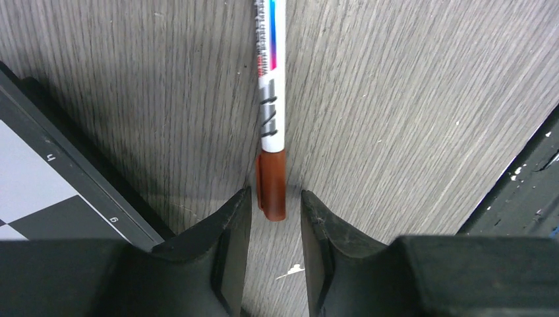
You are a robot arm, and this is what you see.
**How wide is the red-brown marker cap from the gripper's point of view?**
1.5 centimeters

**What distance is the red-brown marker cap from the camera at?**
13.0 centimeters

